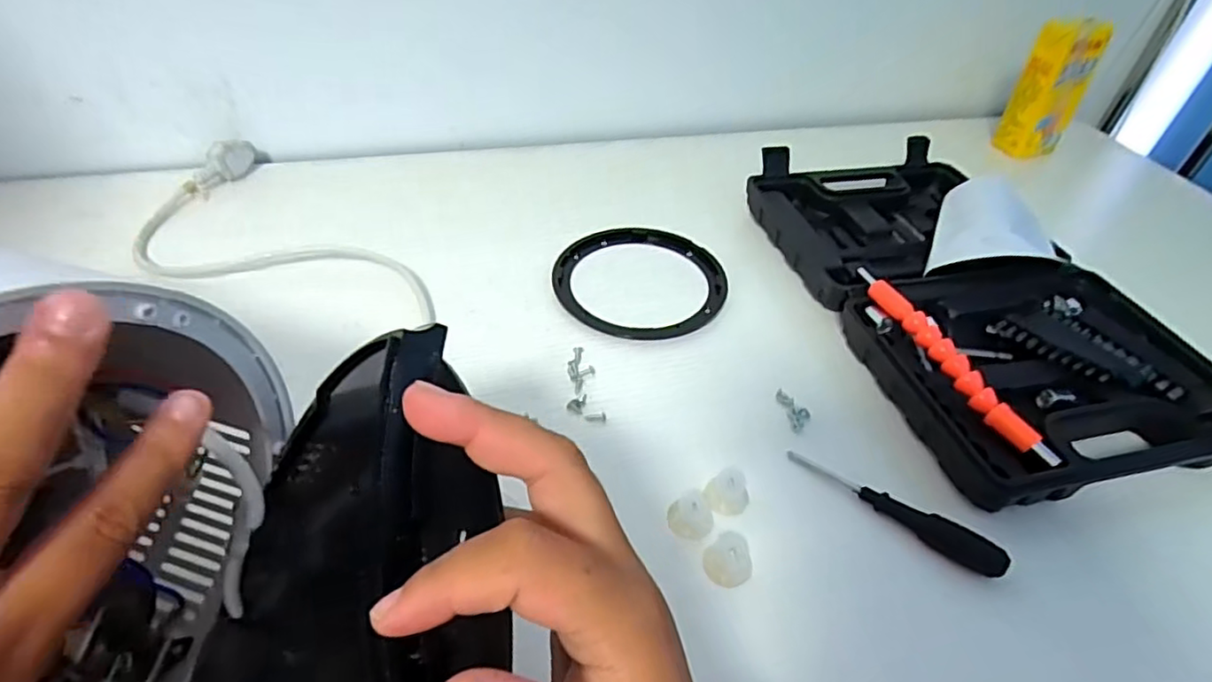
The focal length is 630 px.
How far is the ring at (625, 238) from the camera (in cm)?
48.5
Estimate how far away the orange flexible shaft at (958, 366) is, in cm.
38.9
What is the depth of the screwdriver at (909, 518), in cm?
34.4
